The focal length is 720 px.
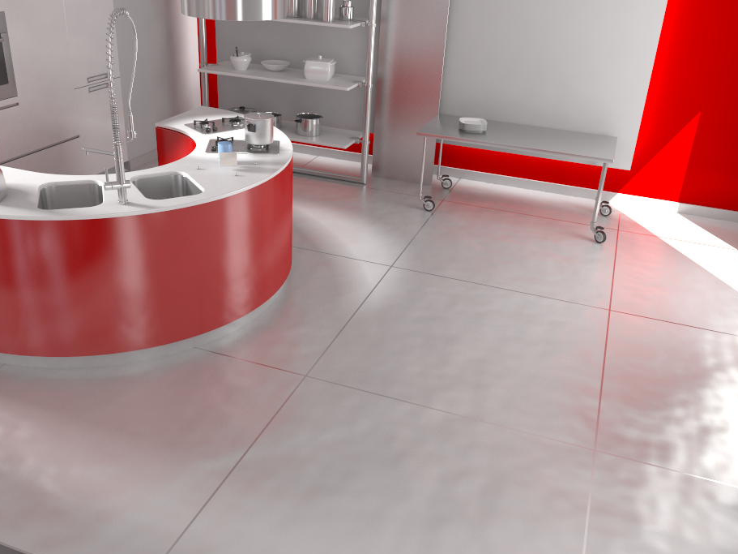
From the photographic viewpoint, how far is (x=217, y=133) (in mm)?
4796

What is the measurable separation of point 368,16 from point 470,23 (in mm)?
924

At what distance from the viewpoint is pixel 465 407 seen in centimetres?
369

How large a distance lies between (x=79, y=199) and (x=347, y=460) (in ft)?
6.64

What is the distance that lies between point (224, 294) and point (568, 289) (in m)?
2.38

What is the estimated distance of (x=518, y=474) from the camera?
326 cm

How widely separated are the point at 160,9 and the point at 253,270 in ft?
12.3

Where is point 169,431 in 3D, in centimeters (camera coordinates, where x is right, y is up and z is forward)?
(-94, -73, 338)

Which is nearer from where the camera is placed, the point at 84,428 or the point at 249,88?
the point at 84,428

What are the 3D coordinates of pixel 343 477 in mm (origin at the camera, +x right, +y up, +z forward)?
(-111, -882, 3179)

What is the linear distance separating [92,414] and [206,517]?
3.01 ft

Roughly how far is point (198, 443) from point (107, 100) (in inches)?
157

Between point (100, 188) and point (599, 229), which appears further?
point (599, 229)

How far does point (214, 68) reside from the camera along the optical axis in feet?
21.5

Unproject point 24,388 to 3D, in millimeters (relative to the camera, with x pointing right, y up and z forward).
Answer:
(-1744, -562, 3622)

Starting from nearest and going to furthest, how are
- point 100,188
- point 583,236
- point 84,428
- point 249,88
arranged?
point 84,428
point 100,188
point 583,236
point 249,88

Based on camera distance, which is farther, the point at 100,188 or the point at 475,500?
the point at 100,188

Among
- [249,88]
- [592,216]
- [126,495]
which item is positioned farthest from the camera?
[249,88]

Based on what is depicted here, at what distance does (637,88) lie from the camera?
588 cm

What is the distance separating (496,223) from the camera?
5.99 metres

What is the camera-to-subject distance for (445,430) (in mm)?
3514

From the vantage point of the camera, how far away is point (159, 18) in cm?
668

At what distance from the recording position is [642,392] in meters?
3.90
